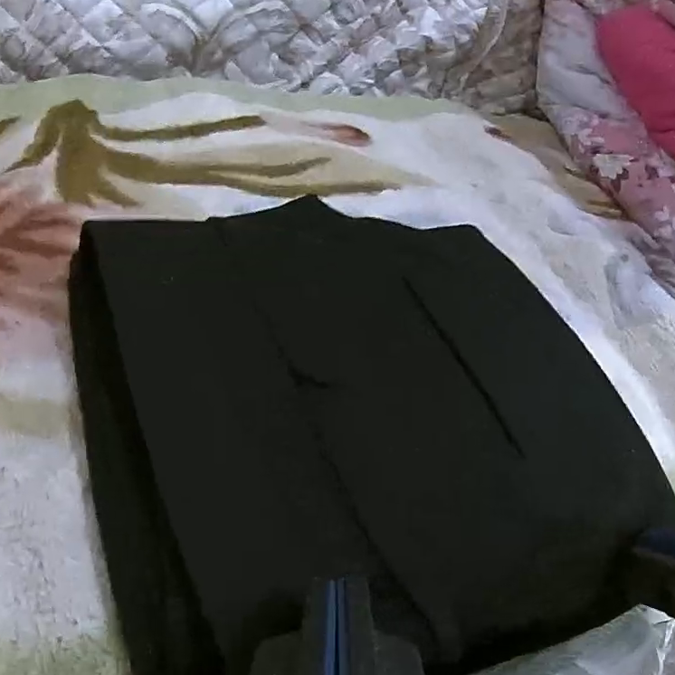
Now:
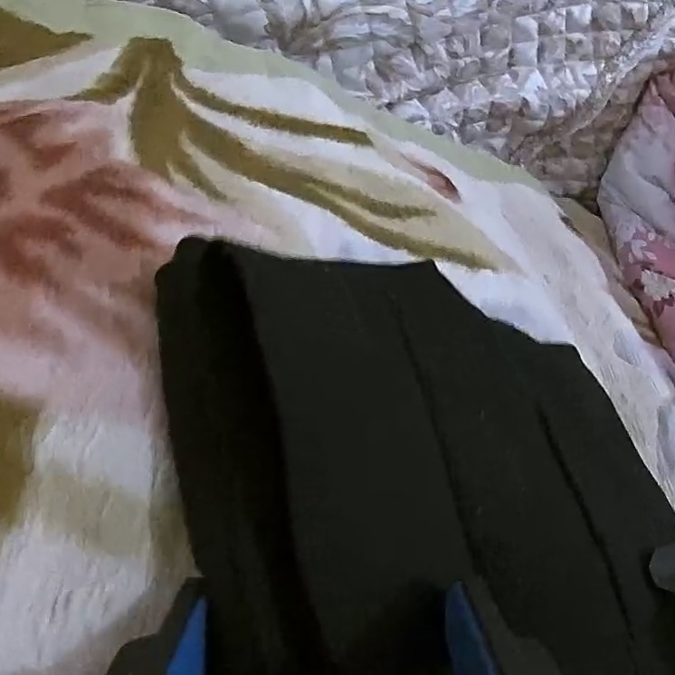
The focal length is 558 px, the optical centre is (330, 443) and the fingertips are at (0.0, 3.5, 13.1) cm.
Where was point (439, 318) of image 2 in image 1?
[280, 228]
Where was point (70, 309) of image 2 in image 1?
[10, 304]
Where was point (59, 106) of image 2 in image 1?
out of view
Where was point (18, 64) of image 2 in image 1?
out of view
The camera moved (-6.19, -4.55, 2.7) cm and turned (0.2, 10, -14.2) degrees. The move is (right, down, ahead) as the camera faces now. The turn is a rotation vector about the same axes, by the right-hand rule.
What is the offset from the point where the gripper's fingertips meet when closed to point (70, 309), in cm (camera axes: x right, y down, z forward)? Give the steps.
Same point in image 1: (10, 304)
Lens distortion: too large to triangulate
Depth by eye ≈ 12.0 cm
Right of the camera ≈ -6.2 cm
Down from the camera ≈ -3.2 cm
Offset = (right, down, depth) - fingertips = (-6.2, -3.2, 12.0) - (0.0, 3.5, 13.1) = (-6.2, -6.7, -1.1) cm
Between the fingers? no
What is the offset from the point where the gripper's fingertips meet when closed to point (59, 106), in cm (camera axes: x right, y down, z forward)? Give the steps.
Same point in image 1: out of view, so can't triangulate
Depth by eye ≈ 16.1 cm
Right of the camera ≈ -10.0 cm
Down from the camera ≈ -12.5 cm
Offset = (right, down, depth) - fingertips = (-10.0, -12.5, 16.1) - (0.0, 3.5, 13.1) = (-10.0, -16.0, 3.0) cm
Between the fingers? no
